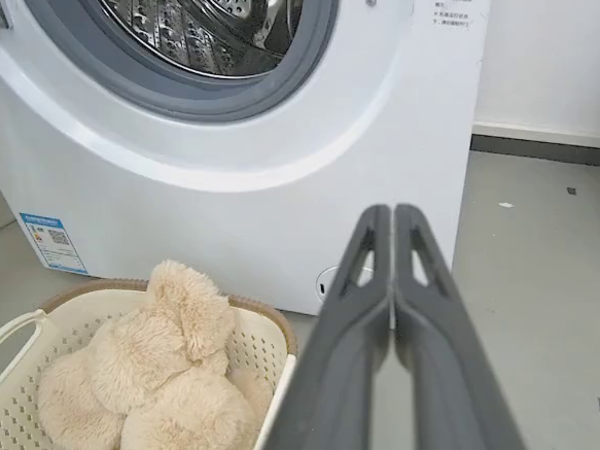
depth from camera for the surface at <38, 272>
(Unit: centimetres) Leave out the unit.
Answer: 88.9
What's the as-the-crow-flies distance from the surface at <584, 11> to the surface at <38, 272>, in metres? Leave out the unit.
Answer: 1.005
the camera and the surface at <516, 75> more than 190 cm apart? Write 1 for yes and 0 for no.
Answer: 0
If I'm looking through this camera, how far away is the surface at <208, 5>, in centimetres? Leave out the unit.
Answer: 82.2
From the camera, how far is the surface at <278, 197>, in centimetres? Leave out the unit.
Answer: 58.6
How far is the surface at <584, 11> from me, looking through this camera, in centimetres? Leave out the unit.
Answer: 77.4
